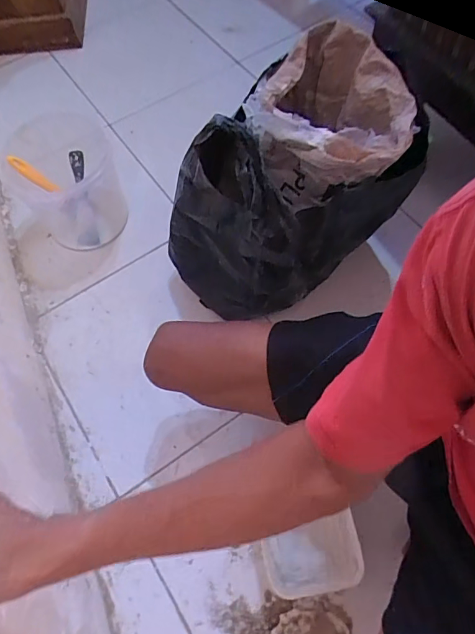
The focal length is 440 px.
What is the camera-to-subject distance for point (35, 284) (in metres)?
0.929

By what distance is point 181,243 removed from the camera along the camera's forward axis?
2.711 ft

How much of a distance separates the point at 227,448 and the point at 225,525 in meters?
0.456

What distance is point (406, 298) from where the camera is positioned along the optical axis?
0.288m

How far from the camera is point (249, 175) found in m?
0.531

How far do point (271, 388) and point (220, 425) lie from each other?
25.3 cm

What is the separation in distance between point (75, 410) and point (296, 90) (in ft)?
2.171

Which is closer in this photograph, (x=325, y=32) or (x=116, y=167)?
(x=325, y=32)

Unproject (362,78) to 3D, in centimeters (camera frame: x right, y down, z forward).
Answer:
(17.9, -34.1, 63.1)

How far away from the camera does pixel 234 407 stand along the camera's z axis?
0.596 m

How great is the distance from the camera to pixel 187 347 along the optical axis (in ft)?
1.890

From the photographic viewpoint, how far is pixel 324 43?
2.068 ft

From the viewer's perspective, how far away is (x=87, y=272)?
3.107ft

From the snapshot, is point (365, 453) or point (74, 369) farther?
point (74, 369)

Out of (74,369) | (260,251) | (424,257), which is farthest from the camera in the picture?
(74,369)

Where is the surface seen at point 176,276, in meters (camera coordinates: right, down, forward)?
(-0.124, -0.082, 0.901)

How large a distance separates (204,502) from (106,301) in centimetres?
65.5

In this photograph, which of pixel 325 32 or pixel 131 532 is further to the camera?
pixel 325 32

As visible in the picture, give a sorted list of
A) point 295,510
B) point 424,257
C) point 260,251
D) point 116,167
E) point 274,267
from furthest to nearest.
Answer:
point 116,167 > point 274,267 > point 260,251 > point 295,510 > point 424,257

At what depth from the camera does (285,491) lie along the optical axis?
340mm

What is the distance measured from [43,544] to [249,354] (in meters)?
0.338

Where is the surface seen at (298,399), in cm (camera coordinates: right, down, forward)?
(7.8, 10.6, 56.5)

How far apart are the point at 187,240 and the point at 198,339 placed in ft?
0.912
